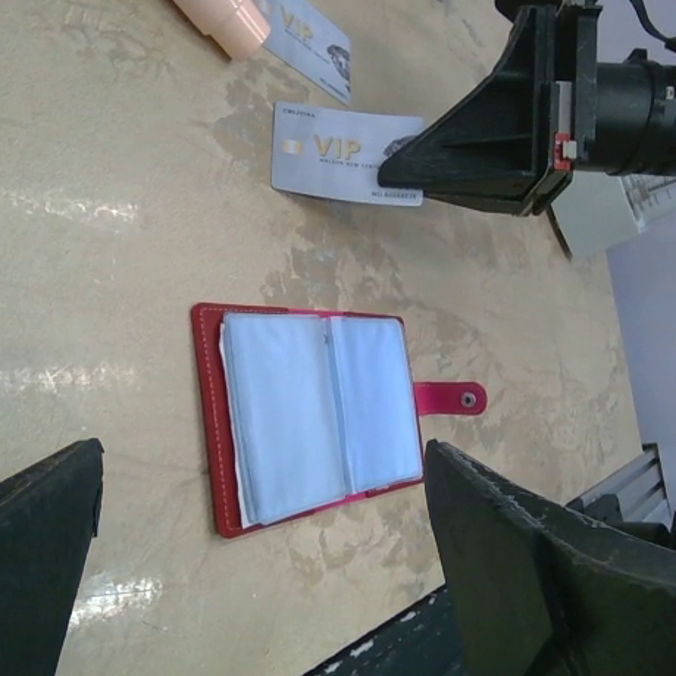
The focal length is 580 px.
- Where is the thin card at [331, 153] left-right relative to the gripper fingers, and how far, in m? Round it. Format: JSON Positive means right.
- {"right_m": 0.03}
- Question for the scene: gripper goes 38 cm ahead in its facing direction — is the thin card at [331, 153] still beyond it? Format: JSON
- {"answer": false}
